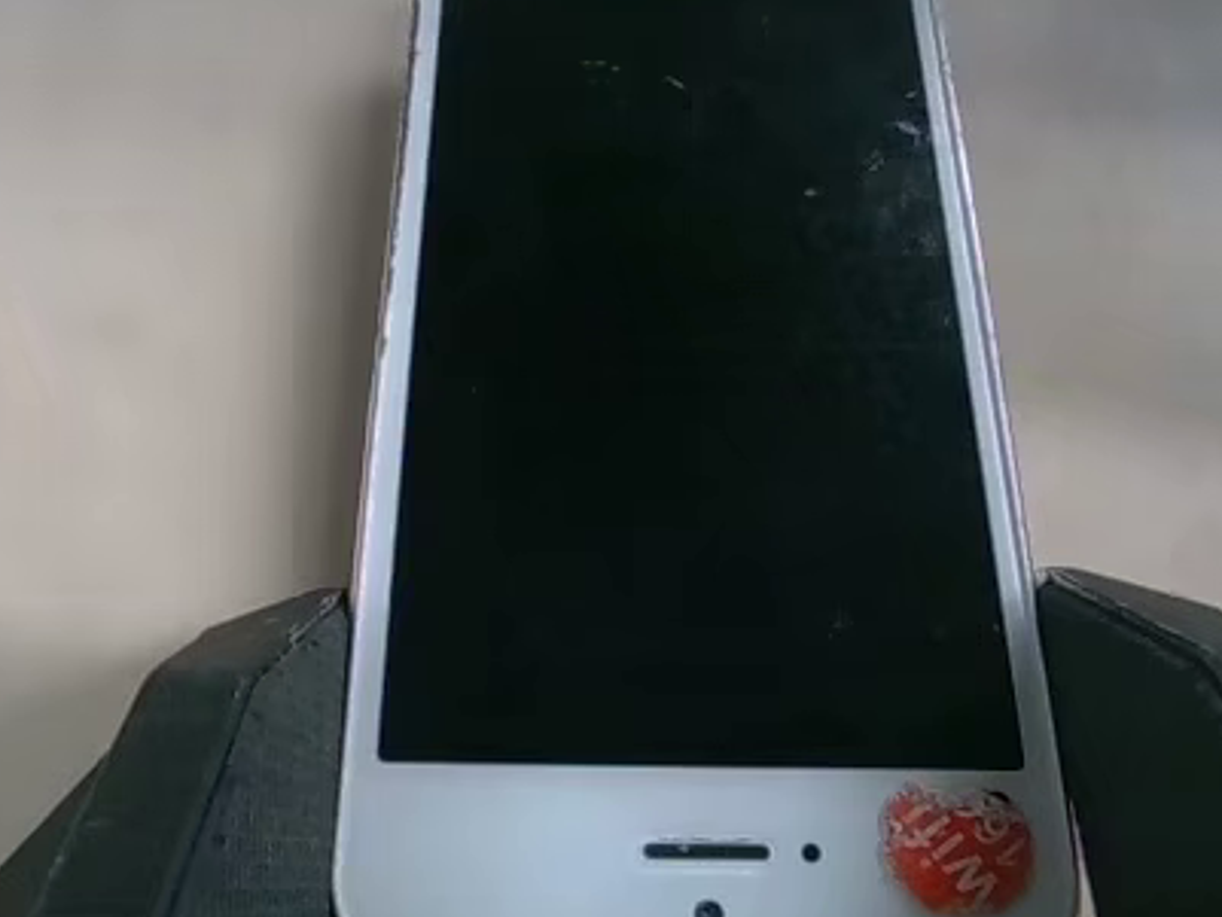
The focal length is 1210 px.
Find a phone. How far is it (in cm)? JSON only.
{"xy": [702, 717], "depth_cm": 9.7}
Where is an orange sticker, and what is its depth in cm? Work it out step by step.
Position in the image: (955, 845)
Endpoints: (885, 849), (1031, 849)
Size in pixels = 1031 - 885 = 146 px
Actual size ≈ 1.1 cm
Distance = focal length · actual size / size in pixels = 1210 · 1.1 / 146 = 9.1 cm
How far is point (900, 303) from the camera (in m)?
0.112
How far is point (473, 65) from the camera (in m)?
0.123
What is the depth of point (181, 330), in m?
0.125
